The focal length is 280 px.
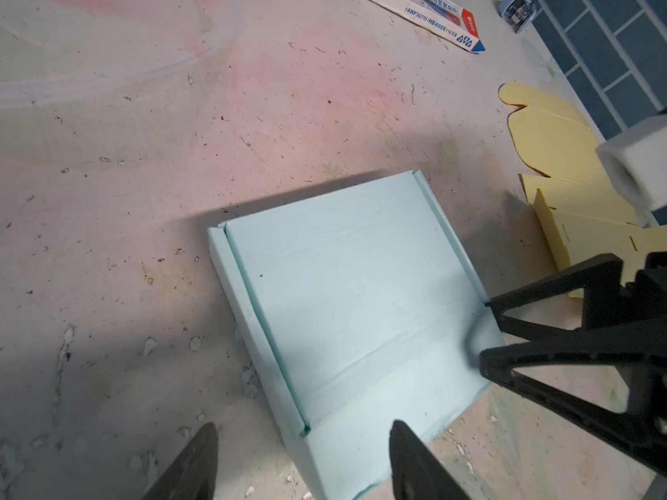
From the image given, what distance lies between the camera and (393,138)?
0.956 feet

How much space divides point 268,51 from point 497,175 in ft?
0.89

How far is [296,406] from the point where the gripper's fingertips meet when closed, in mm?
36

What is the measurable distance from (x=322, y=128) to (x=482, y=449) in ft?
0.88

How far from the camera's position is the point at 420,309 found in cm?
17.4

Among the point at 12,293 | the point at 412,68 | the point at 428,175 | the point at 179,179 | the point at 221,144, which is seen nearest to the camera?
the point at 12,293

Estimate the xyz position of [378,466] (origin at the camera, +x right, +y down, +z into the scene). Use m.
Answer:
(0.021, 0.097, 0.130)

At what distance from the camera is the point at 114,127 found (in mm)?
173

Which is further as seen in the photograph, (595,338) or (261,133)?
(261,133)

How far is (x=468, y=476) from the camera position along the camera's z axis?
19.5 cm

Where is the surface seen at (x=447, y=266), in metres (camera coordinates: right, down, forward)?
(0.074, 0.012, 0.196)

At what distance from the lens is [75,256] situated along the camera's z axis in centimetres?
13.8

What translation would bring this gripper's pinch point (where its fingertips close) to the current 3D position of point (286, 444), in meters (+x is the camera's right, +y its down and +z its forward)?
(-0.015, 0.042, 0.056)

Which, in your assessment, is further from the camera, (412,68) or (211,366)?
(412,68)

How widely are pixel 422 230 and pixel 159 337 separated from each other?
6.82 inches

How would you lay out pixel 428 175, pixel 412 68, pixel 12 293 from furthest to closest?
pixel 412 68, pixel 428 175, pixel 12 293

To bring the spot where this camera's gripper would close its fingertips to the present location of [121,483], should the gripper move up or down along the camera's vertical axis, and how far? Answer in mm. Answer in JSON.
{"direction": "down", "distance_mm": 44}

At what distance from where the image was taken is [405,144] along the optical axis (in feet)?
0.97

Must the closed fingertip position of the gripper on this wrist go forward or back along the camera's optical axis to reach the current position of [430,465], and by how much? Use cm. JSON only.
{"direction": "back", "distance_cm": 1.8}

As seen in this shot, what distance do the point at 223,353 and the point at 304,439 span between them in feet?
0.22

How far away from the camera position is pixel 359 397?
13.7 cm

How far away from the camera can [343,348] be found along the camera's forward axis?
144mm

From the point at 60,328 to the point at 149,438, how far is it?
7.0 cm

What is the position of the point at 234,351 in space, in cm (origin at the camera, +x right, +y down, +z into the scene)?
(-5.9, 5.6, 15.7)

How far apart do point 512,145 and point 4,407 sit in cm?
49.5

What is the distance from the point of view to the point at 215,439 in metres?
0.08

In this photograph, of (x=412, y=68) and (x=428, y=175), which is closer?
(x=428, y=175)
